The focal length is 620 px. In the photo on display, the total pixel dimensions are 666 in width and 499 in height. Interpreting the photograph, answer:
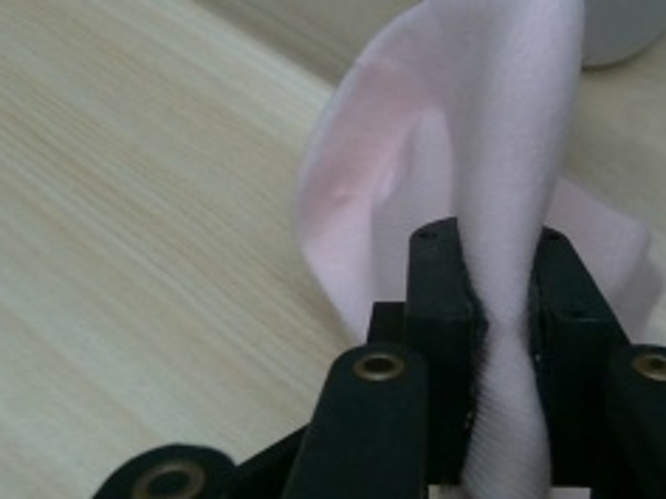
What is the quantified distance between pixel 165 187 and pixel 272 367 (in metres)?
0.06

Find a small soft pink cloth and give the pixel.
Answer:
(469, 108)

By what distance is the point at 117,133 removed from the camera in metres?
0.20

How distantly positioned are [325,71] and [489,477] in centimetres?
14.2

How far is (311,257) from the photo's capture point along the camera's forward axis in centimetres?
15.6

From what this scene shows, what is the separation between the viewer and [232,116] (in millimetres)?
191

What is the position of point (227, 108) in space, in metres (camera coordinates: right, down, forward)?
(-0.031, -0.043, 0.193)

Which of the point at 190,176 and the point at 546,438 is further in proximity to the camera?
the point at 190,176

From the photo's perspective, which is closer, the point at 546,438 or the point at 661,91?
the point at 546,438

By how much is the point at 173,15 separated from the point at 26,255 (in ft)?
0.29

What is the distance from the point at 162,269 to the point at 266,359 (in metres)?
0.04

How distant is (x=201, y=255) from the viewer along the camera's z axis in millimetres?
177

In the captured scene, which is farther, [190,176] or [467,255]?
[190,176]

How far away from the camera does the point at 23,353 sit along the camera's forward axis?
0.17 meters

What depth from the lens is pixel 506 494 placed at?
0.08 m

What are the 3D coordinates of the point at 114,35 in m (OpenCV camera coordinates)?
(-0.070, -0.070, 0.210)

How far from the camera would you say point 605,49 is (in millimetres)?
166

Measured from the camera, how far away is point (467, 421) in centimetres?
8.0
